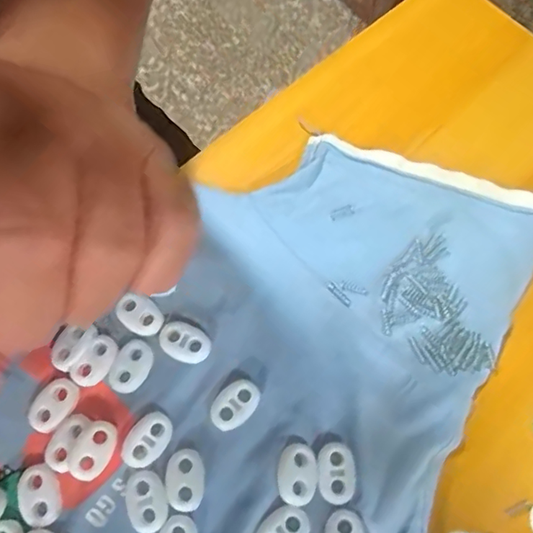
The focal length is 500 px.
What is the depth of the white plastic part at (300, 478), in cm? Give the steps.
Edges: (298, 442), (298, 506)
Physical span ~ 2.5 cm
Apparent span = 506 - 442 = 64 px
Depth = focal length * physical span / apparent span = 500 * 2.5 / 64 = 19.5 cm
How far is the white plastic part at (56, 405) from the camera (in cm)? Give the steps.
Edges: (73, 382), (32, 427)
Physical span ~ 2.5 cm
Apparent span = sqrt((73 - 32)**2 + (427 - 382)**2) = 61 px
Depth = focal length * physical span / apparent span = 500 * 2.5 / 61 = 20.5 cm
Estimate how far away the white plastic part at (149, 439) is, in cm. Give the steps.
Edges: (165, 415), (129, 466)
Physical span ~ 2.5 cm
Apparent span = sqrt((165 - 129)**2 + (466 - 415)**2) = 62 px
Depth = focal length * physical span / apparent span = 500 * 2.5 / 62 = 20.2 cm
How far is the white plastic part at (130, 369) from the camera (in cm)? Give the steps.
Edges: (143, 340), (117, 392)
Physical span ~ 2.4 cm
Apparent span = sqrt((143 - 117)**2 + (392 - 340)**2) = 58 px
Depth = focal length * physical span / apparent span = 500 * 2.4 / 58 = 20.7 cm
